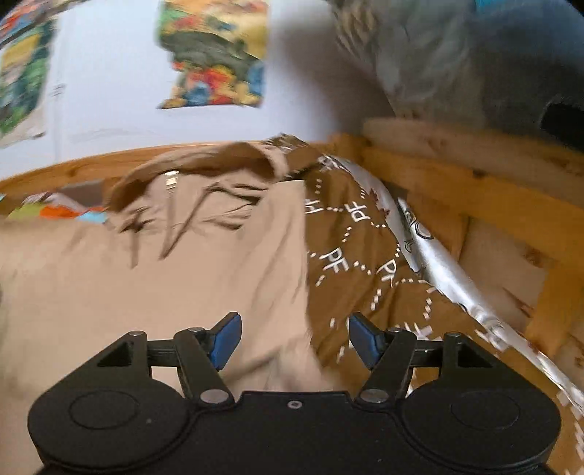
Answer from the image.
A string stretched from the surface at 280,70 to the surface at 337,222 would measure 428 millimeters.
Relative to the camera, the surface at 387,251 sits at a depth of 301 millimeters.
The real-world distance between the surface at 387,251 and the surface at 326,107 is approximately 439 millimeters.
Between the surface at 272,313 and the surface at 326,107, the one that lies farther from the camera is the surface at 326,107.
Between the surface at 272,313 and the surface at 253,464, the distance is 234 millimeters.
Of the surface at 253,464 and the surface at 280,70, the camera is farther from the surface at 280,70.
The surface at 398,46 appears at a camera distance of 263 millimeters.
